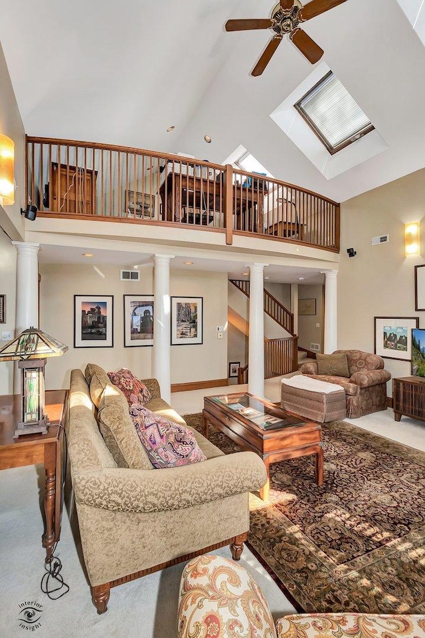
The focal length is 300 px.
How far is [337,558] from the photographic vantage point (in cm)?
185

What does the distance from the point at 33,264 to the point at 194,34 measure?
350cm

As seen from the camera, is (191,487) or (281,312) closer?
(191,487)

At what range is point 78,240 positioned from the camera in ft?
12.8

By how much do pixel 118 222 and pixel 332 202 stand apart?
419cm

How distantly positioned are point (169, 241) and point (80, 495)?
343 centimetres

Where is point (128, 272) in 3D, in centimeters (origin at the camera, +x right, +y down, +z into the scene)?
(-157, -87, 562)

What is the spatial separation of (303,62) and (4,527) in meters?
6.05

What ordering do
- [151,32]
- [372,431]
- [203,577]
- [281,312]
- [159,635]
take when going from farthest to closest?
[281,312]
[372,431]
[151,32]
[159,635]
[203,577]

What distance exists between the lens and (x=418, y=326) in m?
4.59

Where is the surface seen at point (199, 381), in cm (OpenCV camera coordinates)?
(-27, 130, 625)

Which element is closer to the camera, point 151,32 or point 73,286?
point 151,32

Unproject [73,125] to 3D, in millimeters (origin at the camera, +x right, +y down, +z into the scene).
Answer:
(-2001, -2789, 4316)

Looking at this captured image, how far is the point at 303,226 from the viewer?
5938mm

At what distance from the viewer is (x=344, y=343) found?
5887 mm

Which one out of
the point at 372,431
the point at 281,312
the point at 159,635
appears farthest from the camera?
the point at 281,312

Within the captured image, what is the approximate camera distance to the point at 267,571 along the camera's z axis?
68.9 inches

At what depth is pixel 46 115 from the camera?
379 cm

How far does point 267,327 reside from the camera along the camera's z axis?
27.3ft

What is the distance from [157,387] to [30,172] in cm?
317

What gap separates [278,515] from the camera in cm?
224

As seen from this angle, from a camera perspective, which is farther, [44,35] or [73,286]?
[73,286]

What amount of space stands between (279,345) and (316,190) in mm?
3431
